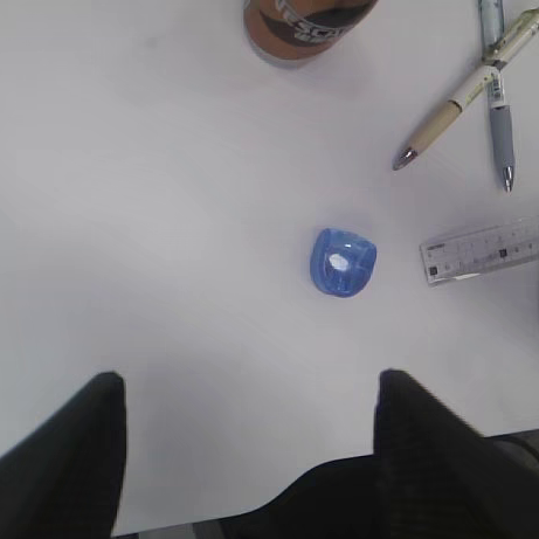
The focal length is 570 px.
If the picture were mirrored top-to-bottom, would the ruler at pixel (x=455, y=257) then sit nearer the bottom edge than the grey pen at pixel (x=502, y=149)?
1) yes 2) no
2
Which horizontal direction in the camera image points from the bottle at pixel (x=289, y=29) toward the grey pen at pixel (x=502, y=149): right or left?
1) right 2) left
1
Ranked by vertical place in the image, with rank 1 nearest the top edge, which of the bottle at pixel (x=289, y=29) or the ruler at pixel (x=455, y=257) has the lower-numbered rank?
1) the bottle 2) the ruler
1
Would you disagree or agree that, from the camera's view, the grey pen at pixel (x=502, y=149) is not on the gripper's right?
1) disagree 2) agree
1
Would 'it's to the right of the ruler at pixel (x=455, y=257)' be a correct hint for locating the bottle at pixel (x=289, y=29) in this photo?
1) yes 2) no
2
